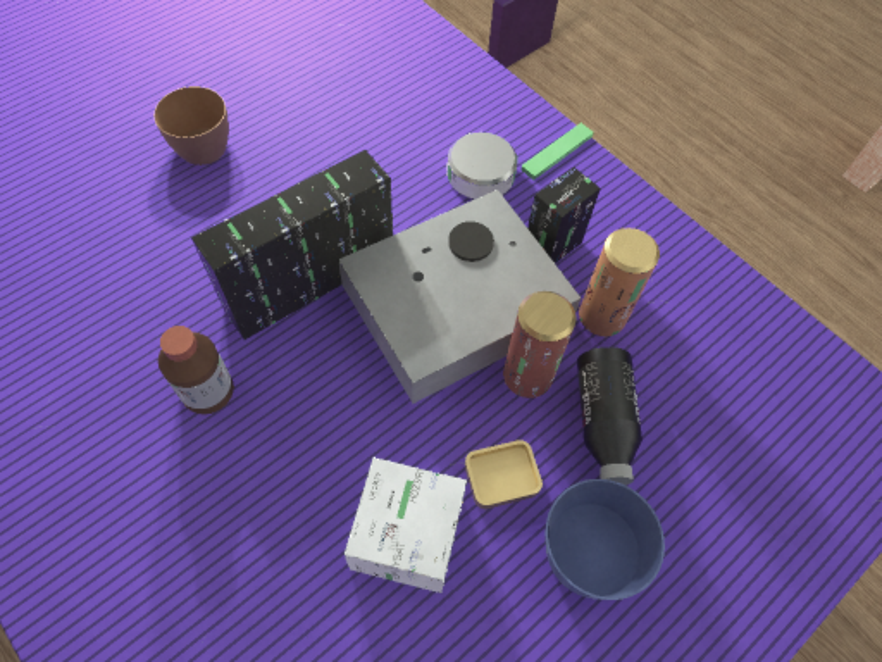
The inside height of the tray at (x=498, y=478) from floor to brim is 0.4 inches.
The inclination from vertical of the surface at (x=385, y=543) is 90 degrees.
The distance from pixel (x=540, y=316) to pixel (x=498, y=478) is 6.8 inches.
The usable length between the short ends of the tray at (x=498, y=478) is 2.4 inches.
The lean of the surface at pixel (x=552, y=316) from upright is 90 degrees.
